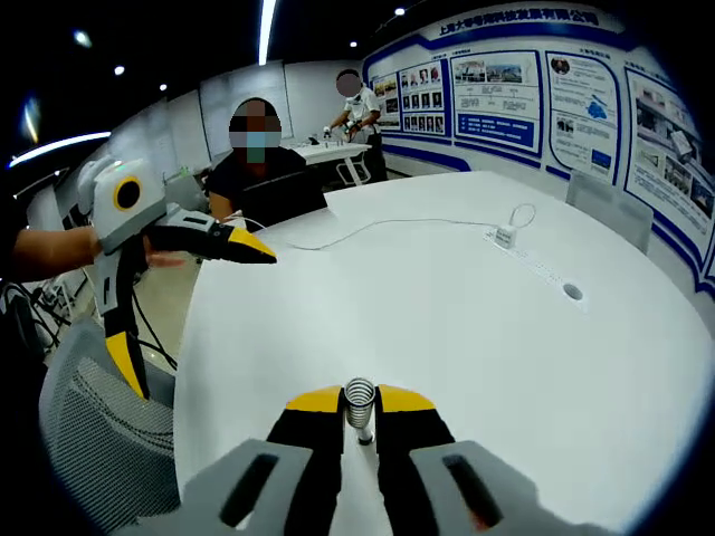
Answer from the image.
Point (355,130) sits 218.5 cm from the camera.
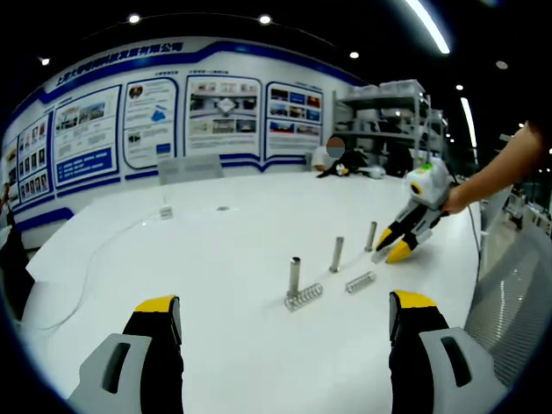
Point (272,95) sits 215.4 cm from the camera.
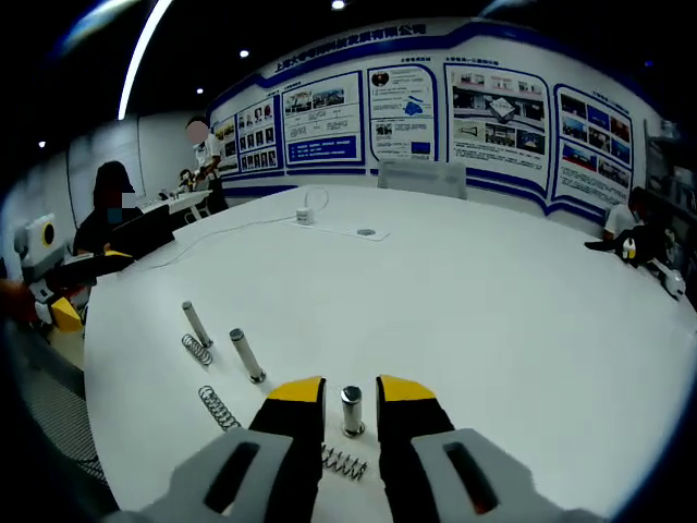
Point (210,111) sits 309.9 cm from the camera.
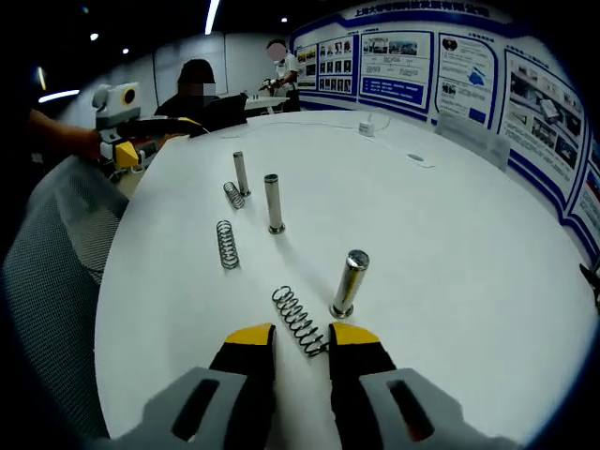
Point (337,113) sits 82.0 cm from the camera.
